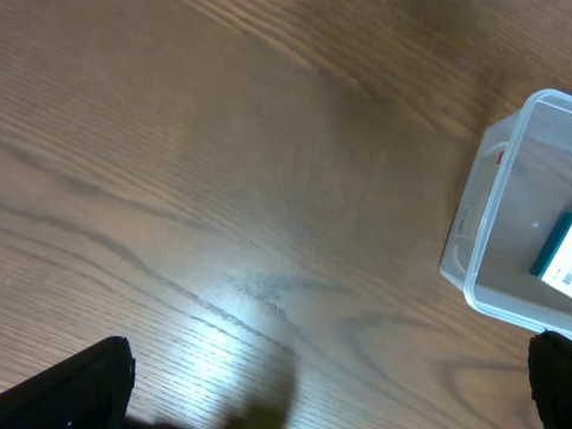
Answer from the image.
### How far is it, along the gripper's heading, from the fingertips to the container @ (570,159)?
32.2 cm.

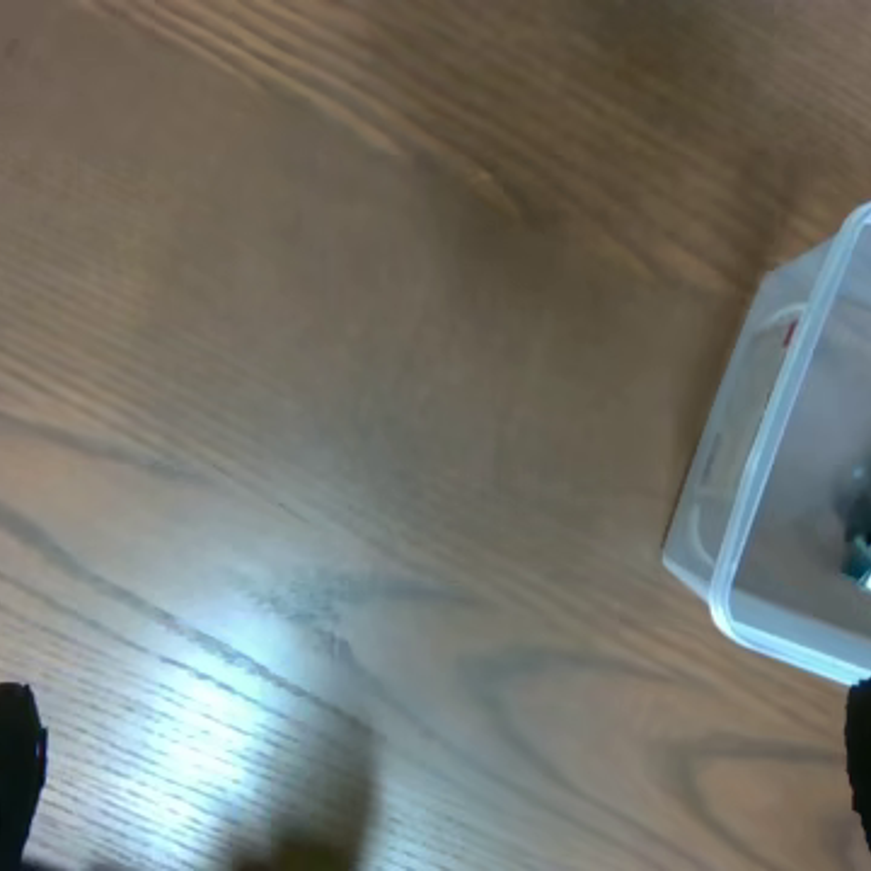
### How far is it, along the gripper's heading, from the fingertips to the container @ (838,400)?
30.1 cm.

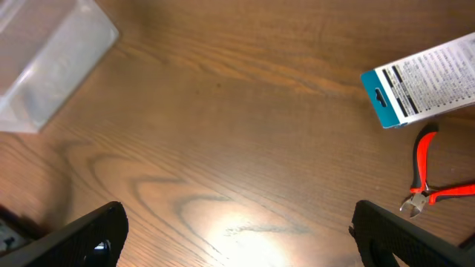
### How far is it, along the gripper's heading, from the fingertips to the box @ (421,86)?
20.2 cm.

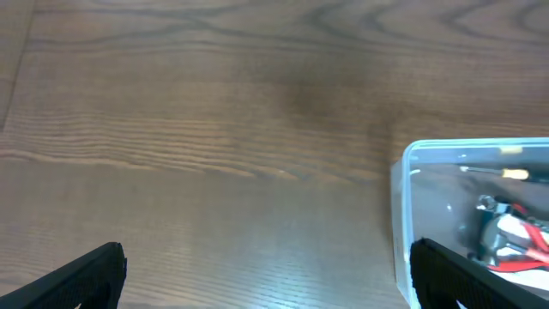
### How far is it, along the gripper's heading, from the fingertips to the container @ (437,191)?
23.6 cm.

